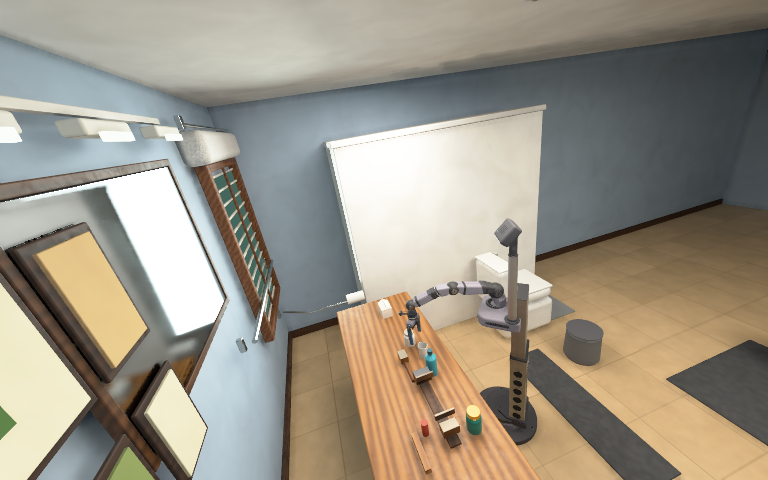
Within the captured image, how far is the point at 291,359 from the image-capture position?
129.53 inches

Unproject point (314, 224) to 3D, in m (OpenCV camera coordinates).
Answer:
(-0.815, -0.182, 3.292)

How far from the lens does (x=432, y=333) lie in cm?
212.0

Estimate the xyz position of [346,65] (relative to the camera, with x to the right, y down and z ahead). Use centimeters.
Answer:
(-25.8, -119.9, 192.9)

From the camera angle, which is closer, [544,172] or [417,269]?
[417,269]

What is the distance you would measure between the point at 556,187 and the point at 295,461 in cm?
451.7

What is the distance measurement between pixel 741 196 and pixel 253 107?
26.390 feet

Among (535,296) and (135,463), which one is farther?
(535,296)

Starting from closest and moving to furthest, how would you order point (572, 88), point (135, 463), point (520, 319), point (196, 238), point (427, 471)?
point (135, 463) → point (427, 471) → point (196, 238) → point (520, 319) → point (572, 88)

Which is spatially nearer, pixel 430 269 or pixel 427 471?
pixel 427 471

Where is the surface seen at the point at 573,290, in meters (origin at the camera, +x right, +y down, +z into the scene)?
(2.474, 0.659, 3.664)

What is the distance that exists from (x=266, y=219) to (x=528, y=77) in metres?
3.559

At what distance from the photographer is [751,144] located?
4.775 metres

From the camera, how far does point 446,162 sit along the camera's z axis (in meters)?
2.716

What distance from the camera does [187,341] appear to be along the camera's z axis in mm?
1198

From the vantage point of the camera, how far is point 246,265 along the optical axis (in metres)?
2.208

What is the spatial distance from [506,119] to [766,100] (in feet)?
17.592

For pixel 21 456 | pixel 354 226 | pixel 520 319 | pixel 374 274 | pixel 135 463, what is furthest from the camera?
pixel 374 274

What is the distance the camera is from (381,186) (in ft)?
8.575

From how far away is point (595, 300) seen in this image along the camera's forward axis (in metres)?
3.426

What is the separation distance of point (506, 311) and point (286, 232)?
243.7 centimetres

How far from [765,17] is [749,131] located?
269.9 cm

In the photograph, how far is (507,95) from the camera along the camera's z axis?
3.436 metres
